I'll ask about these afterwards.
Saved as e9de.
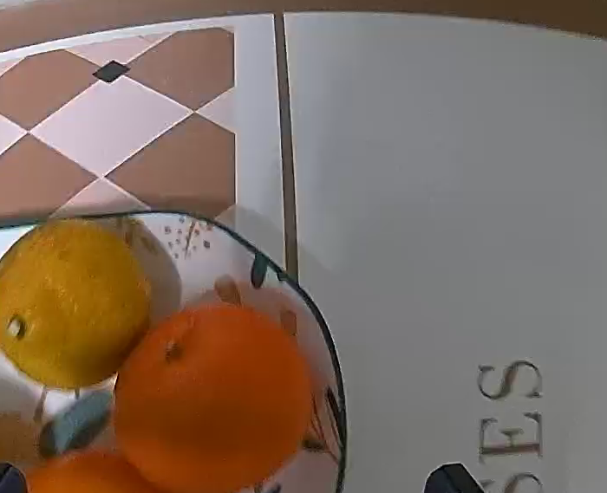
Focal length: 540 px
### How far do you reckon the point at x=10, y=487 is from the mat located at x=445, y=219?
7.4 inches

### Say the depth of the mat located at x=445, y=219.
8.7 inches

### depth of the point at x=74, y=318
5.8 inches

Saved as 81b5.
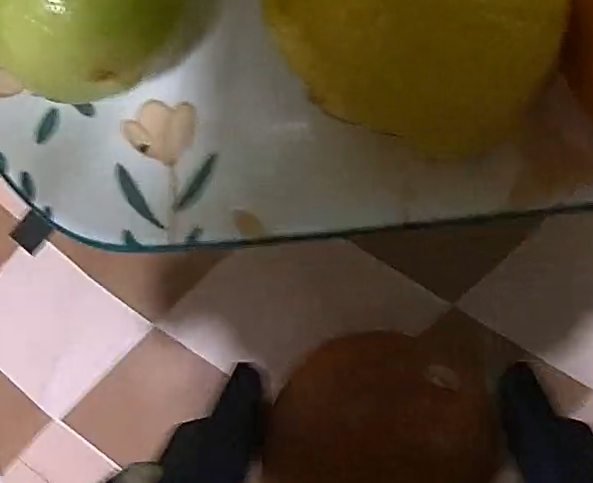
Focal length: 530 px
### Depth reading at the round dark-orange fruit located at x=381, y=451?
3.6 inches

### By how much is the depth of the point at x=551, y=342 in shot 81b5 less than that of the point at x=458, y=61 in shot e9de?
4.7 inches

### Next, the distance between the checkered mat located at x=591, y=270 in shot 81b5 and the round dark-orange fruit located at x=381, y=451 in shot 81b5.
3.2 inches

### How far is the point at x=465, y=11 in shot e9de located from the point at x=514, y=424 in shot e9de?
8.1 inches

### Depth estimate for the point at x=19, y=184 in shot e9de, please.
8.8 inches

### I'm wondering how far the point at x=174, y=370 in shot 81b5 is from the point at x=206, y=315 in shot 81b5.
0.8 inches

